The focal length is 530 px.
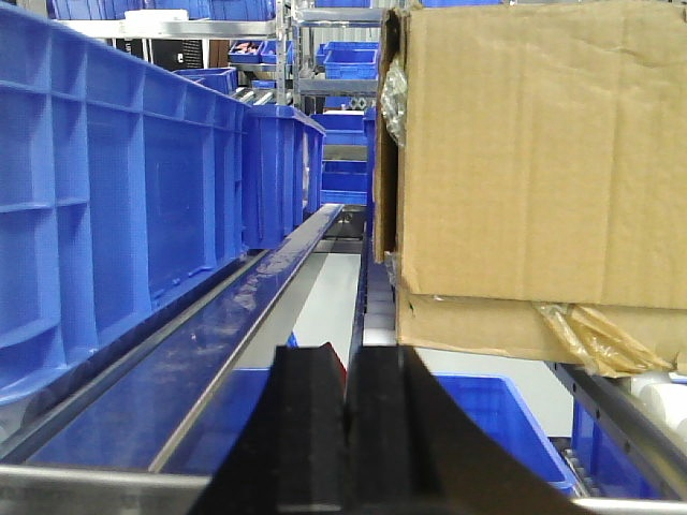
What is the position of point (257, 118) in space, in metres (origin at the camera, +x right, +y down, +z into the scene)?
(-0.094, -0.133, 0.576)

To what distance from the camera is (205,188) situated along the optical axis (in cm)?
44.2

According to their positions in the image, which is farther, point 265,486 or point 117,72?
point 117,72

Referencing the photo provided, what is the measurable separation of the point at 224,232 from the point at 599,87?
0.34m

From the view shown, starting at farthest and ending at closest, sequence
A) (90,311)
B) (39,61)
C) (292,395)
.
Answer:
(90,311) → (39,61) → (292,395)

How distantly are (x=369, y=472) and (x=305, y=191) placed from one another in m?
0.72

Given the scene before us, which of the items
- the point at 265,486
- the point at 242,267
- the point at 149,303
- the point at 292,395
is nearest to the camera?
the point at 265,486

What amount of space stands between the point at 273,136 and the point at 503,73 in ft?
1.14

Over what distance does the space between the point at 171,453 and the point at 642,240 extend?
0.24 metres

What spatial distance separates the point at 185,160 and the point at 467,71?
0.718 ft

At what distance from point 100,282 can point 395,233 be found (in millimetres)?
167

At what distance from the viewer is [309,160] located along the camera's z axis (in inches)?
31.13

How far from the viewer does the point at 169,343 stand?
0.30 meters

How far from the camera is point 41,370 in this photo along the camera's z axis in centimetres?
23.9

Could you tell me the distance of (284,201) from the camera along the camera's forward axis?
0.62 m

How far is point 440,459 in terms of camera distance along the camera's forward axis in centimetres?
7.4

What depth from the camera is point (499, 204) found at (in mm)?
281

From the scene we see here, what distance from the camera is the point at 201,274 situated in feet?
1.43

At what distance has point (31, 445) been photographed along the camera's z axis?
214 millimetres

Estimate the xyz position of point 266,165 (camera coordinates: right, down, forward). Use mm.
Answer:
(-85, -83, 587)

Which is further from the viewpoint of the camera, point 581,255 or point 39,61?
point 581,255

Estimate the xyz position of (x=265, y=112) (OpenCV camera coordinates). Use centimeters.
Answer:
(-8.5, -14.1, 58.1)
